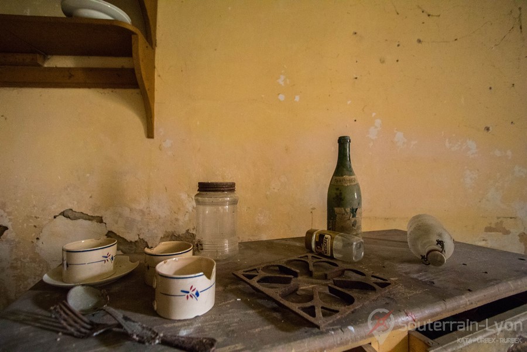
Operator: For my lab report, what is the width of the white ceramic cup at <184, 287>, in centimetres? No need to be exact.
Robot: 9 centimetres
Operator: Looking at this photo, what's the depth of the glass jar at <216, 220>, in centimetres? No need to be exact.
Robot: 82 centimetres
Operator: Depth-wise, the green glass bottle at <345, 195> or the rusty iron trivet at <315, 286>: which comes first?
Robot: the rusty iron trivet
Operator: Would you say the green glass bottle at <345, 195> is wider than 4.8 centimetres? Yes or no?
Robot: yes
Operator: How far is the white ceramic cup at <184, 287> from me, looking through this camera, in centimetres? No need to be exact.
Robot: 39 centimetres
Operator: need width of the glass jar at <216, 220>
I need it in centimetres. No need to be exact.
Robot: 11 centimetres
